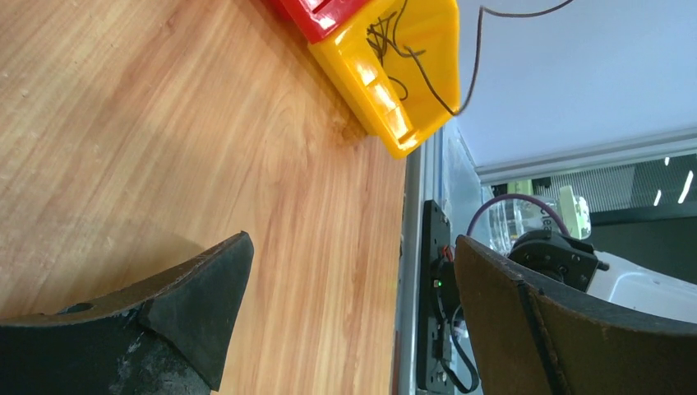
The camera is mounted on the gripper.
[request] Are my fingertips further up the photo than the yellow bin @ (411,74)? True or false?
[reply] false
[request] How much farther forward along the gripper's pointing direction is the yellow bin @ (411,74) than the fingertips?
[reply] roughly 221 mm
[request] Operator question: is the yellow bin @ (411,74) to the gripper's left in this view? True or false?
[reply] false
